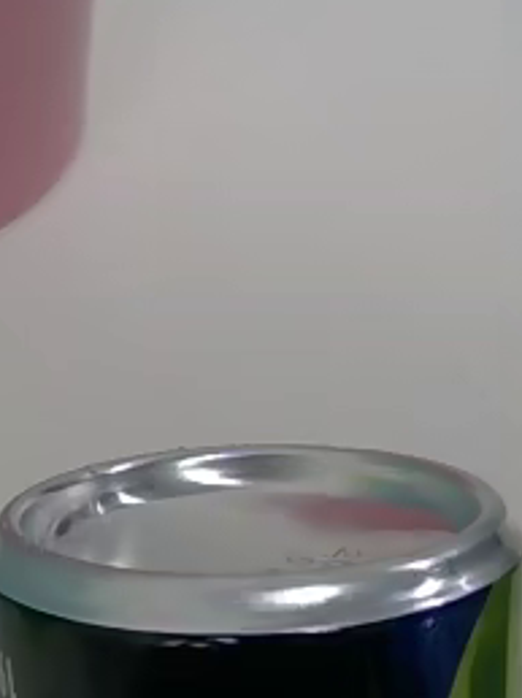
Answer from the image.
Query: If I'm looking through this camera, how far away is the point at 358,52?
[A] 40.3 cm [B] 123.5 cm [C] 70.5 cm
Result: A
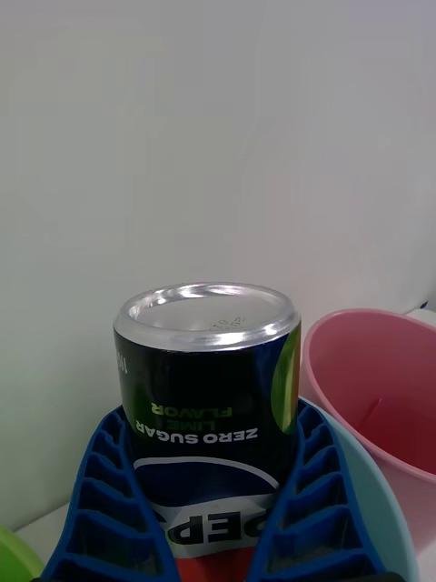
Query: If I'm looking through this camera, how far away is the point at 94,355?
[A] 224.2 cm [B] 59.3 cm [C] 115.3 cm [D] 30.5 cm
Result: D
